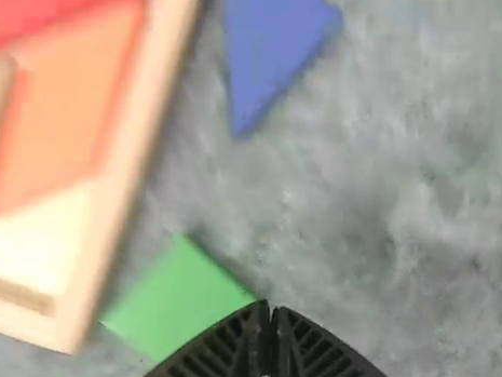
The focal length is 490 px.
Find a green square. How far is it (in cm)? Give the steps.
Position in the image: (186, 292)
Endpoints: (141, 351), (217, 265)
Apparent span = sqrt((217 - 141)^2 + (351 - 265)^2) = 115 px
Real span ≈ 3.4 cm
Depth = focal length * real span / apparent span = 490 * 3.4 / 115 = 14.5 cm
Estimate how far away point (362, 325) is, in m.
0.161
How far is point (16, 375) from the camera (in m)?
0.157
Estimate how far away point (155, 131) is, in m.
0.148
